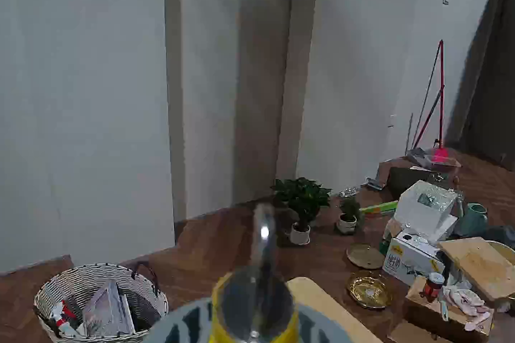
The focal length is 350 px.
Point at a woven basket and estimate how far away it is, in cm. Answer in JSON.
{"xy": [77, 284], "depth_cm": 114.5}
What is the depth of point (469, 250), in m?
1.426
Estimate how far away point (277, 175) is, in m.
2.249
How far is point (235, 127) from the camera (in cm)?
194.4
